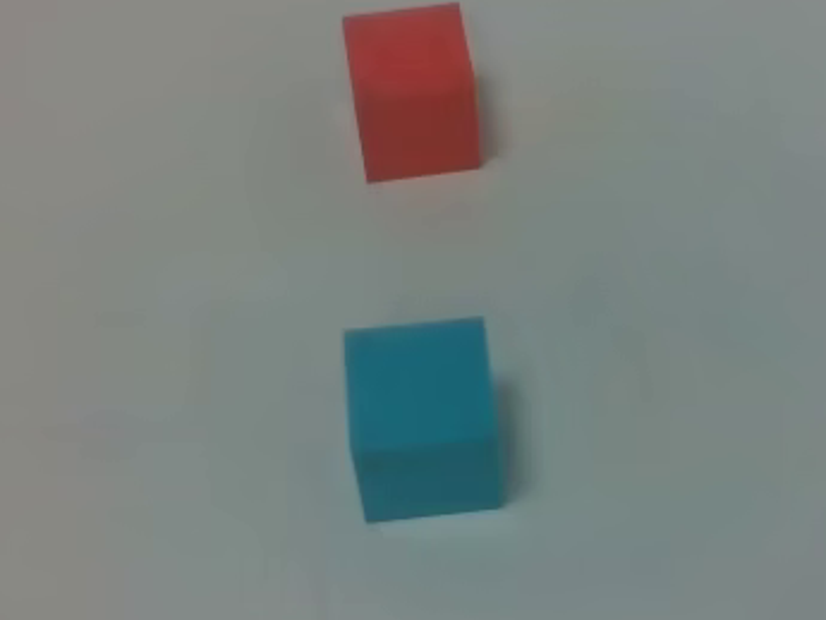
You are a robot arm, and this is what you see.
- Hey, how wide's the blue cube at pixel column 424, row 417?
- 1.6 inches.
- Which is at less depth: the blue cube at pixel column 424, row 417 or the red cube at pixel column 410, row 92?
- The blue cube.
